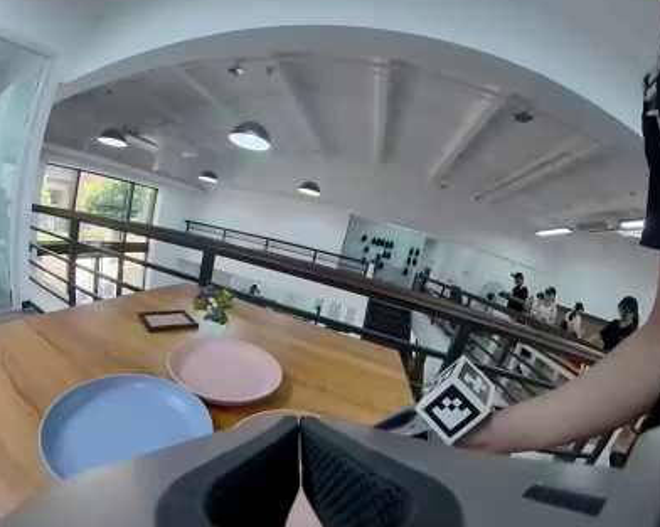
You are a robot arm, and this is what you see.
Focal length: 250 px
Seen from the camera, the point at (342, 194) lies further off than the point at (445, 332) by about 1.79 metres.
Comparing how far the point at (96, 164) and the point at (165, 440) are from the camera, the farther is the point at (96, 164).
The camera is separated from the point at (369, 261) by 6.37 metres.
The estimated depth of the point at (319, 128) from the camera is 4.84 metres.
